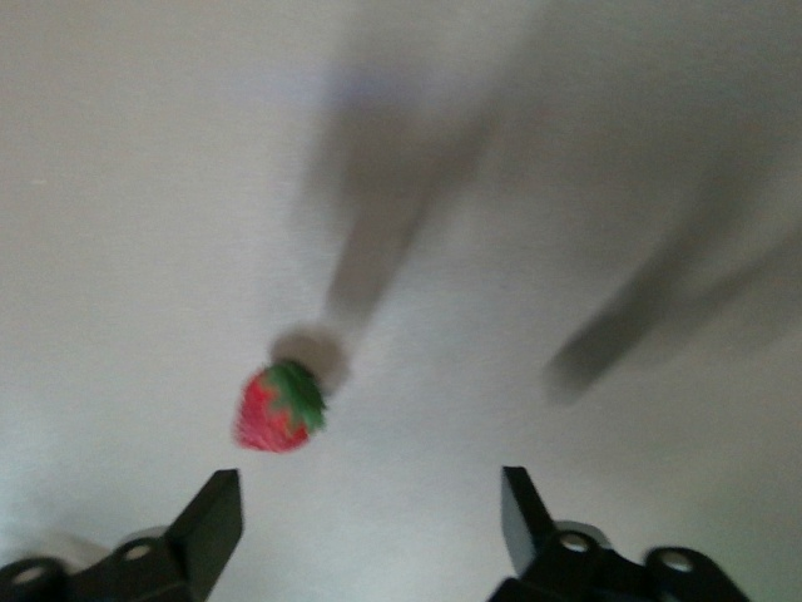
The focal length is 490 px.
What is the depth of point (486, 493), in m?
0.208
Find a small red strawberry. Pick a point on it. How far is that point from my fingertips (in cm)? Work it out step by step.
Where the fingertips would meet: pixel (372, 479), depth: about 16.4 cm
Small red strawberry: pixel (282, 408), depth: about 18.7 cm
Ahead = object depth - fingertip depth = 18.7 - 16.4 = 2.3 cm
Right of the fingertips: about -3.6 cm
Down from the fingertips: about -1.9 cm
Straight-line distance = sqrt(ahead^2 + right^2 + down^2) = sqrt(2.3^2 + (-3.6)^2 + (-1.9)^2) = 4.7 cm
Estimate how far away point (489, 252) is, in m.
0.142
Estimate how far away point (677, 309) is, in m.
0.138
